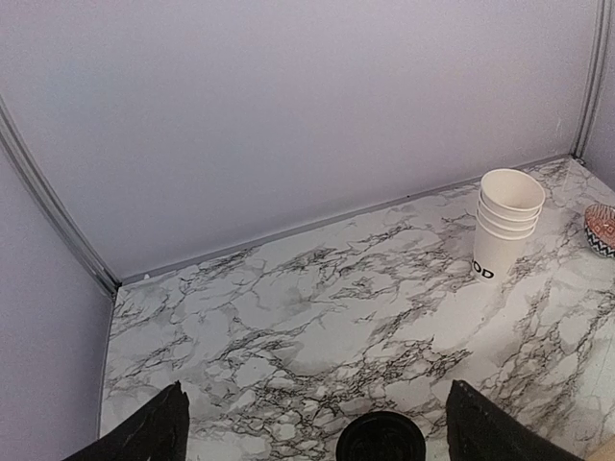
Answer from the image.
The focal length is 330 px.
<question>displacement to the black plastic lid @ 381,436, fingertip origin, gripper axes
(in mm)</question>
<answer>70 right, then 227 down, then 118 forward</answer>
